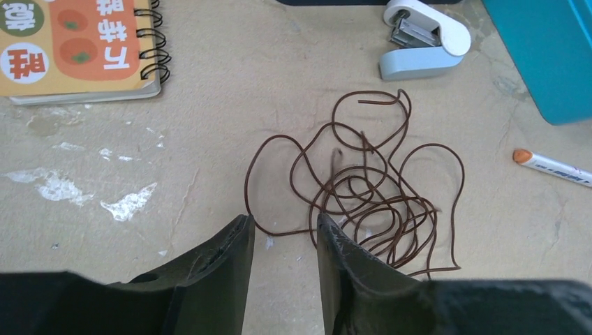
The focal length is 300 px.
Input: How far are you from the spiral notebook? Measure from the fingertips. (in mm) Tell me briefly.
Output: Around 144 mm to the spiral notebook.
